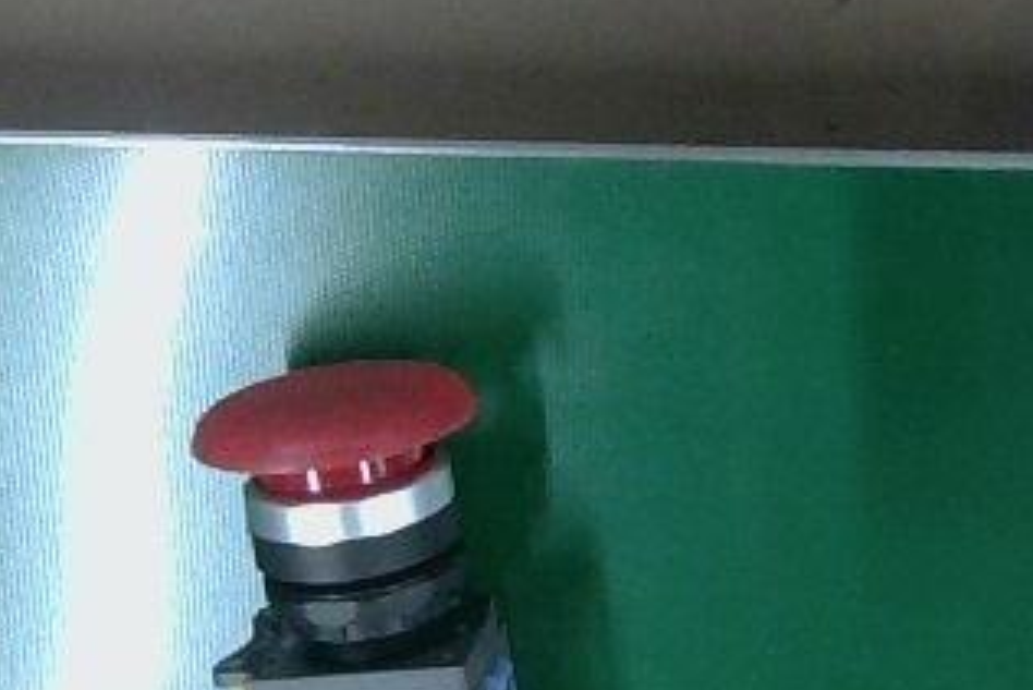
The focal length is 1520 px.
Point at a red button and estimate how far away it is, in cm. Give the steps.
Location: (344, 430)
Endpoints: (194, 451), (475, 411)
Size in pixels = sqrt((475 - 194)**2 + (451 - 411)**2) = 284 px
Actual size ~ 3.9 cm
Depth = focal length * actual size / size in pixels = 1520 * 3.9 / 284 = 20.9 cm
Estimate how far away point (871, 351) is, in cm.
22.9
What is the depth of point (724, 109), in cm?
28.8
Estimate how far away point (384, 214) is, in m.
0.225
